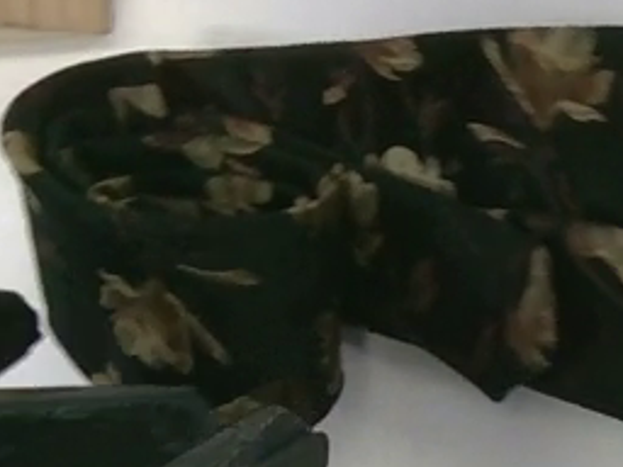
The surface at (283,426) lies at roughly 13.6 centimeters from the camera.
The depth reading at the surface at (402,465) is 26.4 centimeters.
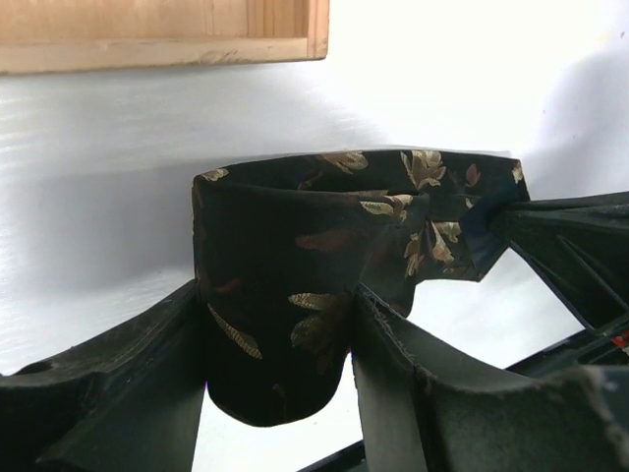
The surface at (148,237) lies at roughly 16.6 centimeters from the camera.
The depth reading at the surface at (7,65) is 8.7 centimeters.
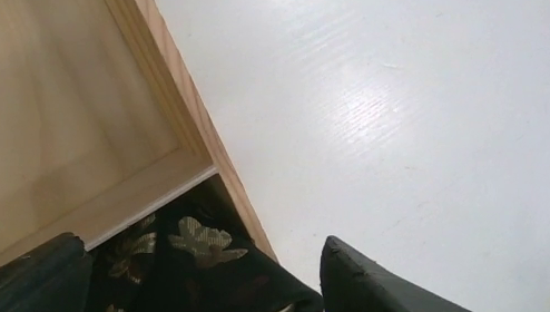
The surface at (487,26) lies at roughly 30.8 centimeters from the camera.
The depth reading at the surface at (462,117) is 31.2 centimeters.
